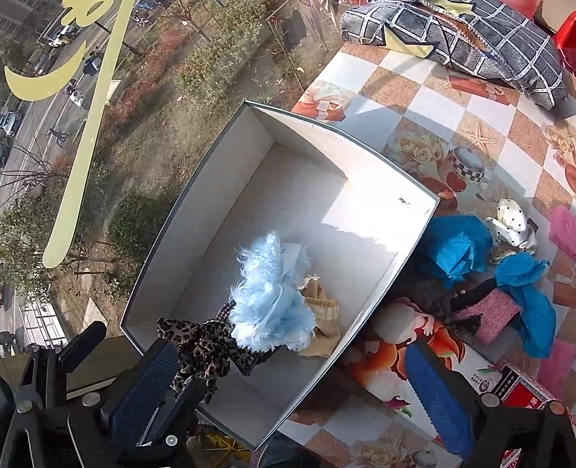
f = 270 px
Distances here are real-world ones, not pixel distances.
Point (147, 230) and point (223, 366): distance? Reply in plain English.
Straight-line distance, point (147, 230) to point (223, 366): 112.4 cm.
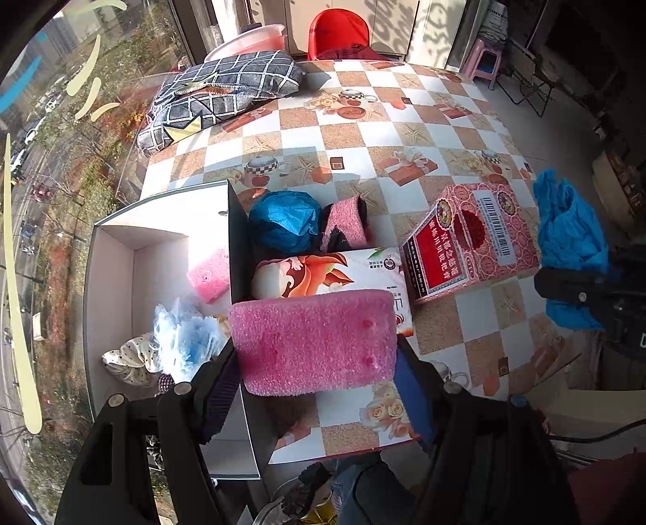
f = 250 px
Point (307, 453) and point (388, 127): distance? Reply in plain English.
Straight-line distance, point (307, 453) to point (388, 127): 50.8 cm.
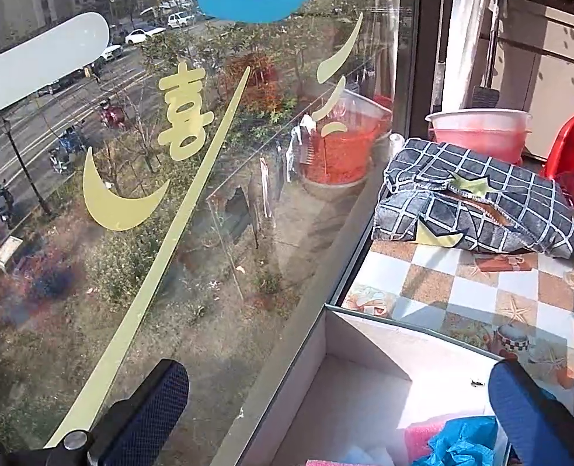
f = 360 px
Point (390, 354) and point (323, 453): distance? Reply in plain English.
Straight-line distance, point (390, 354) to point (323, 453): 12.9 cm.
